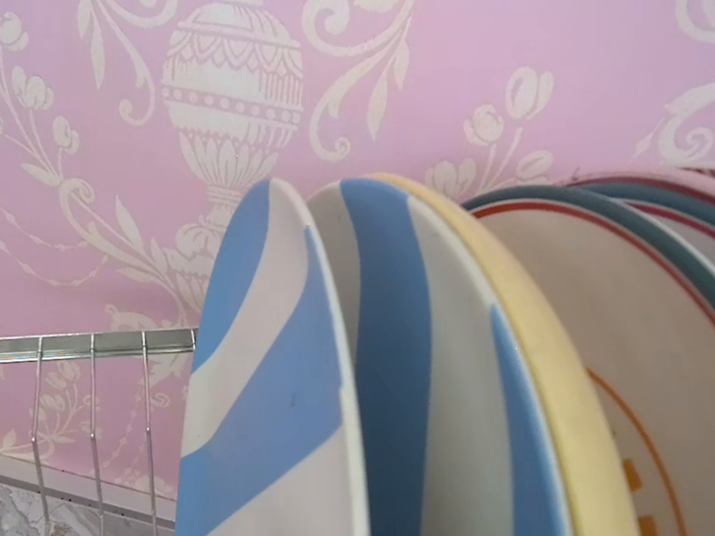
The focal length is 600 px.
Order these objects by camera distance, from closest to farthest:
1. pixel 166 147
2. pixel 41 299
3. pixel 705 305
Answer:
pixel 705 305
pixel 166 147
pixel 41 299

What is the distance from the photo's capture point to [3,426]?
53.1cm

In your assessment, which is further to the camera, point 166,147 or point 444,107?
point 166,147

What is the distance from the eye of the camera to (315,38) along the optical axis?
0.33 m

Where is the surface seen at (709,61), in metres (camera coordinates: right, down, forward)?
(0.154, -0.084, 0.322)

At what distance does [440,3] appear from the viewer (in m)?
0.31

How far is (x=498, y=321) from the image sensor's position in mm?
109

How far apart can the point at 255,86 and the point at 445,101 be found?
101 mm

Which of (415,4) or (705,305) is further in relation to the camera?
(415,4)

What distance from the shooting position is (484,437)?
10.8 centimetres

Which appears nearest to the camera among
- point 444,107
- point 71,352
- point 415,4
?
point 71,352

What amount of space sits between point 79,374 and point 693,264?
18.38 inches

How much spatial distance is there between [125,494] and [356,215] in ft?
1.65

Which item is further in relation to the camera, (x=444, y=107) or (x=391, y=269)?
(x=444, y=107)

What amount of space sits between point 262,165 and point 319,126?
0.136ft

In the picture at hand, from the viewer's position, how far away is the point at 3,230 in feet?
1.32

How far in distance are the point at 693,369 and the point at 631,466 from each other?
0.03m

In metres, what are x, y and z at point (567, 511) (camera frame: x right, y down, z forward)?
(0.031, 0.035, 0.092)

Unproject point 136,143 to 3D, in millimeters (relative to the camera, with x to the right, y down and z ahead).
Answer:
(-137, -71, 361)

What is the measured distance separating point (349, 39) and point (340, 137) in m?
0.05

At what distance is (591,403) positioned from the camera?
0.349ft

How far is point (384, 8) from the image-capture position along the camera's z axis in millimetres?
316

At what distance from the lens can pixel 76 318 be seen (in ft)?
1.46
